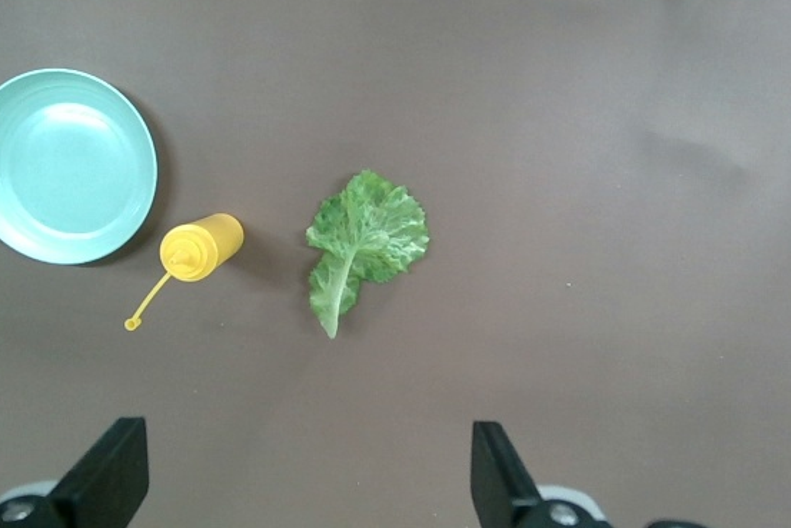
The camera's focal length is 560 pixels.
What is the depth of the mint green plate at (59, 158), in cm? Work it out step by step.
Physical size ≈ 20.0 cm
Edges: (60, 69), (60, 264)
Size in pixels = 264 - 69 = 195 px
Distance = focal length * physical size / size in pixels = 560 * 20.0 / 195 = 57.4 cm
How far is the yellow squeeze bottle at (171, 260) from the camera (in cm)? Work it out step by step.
Physical size ≈ 3.7 cm
Edges: (160, 245), (187, 281)
Size in pixels = sqrt((187 - 160)^2 + (281 - 245)^2) = 45 px
Distance = focal length * physical size / size in pixels = 560 * 3.7 / 45 = 46.0 cm
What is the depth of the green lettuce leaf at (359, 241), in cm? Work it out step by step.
Physical size ≈ 14.0 cm
Edges: (310, 286), (409, 196)
Size in pixels = sqrt((409 - 310)^2 + (286 - 196)^2) = 134 px
Distance = focal length * physical size / size in pixels = 560 * 14.0 / 134 = 58.5 cm
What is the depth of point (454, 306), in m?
0.605
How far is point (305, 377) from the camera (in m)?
0.614
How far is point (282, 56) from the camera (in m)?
0.575
